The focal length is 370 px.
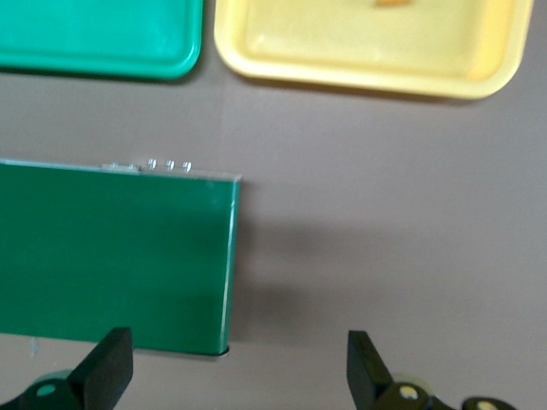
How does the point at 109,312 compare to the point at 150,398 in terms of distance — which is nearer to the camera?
the point at 109,312

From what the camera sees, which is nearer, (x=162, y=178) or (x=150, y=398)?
(x=162, y=178)

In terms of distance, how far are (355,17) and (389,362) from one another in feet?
1.122

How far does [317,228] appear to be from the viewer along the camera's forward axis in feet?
1.194

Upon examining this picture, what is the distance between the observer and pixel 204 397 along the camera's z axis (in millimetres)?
391

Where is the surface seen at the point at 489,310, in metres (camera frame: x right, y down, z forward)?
(0.219, 0.107, 0.372)

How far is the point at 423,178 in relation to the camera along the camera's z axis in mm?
356

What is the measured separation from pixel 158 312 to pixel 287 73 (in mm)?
234

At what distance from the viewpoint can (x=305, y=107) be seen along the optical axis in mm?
349

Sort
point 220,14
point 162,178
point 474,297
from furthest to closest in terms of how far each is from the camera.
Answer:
point 474,297 > point 220,14 > point 162,178

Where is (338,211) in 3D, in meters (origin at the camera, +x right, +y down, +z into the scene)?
(0.064, 0.006, 0.361)

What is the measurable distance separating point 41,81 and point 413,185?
0.375 meters

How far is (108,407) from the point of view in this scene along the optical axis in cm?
12.7

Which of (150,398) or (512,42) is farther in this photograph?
(150,398)

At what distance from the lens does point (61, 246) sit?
29.9cm

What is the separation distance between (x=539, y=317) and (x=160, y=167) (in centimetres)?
40.9

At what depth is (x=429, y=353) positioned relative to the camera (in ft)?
1.245

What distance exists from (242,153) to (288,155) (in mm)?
44

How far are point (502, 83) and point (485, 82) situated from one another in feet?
0.046

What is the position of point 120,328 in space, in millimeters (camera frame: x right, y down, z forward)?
(-61, 49, 144)

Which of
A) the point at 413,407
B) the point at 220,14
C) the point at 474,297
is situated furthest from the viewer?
the point at 474,297

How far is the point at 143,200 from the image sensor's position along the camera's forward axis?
11.55 inches

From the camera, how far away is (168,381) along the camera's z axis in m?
0.389
